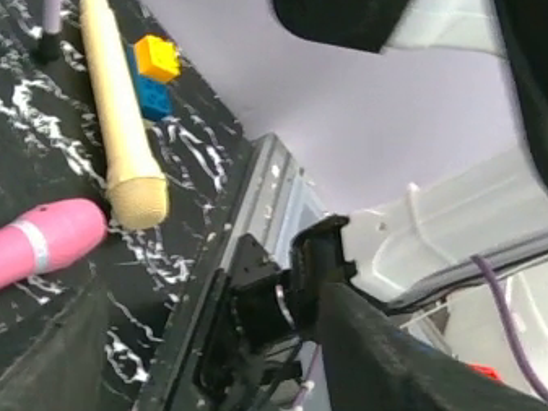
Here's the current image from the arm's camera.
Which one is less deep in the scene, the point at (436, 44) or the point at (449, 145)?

The point at (436, 44)

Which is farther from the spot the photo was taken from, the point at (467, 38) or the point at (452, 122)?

The point at (452, 122)

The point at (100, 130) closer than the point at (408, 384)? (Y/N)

N

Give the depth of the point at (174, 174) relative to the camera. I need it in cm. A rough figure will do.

62cm

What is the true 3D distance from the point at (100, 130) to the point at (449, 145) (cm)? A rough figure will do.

44cm

